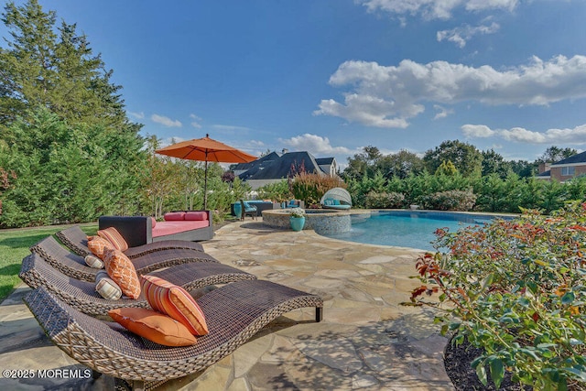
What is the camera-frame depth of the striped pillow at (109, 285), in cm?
234.4
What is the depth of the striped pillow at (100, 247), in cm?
329.5
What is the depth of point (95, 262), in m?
3.164
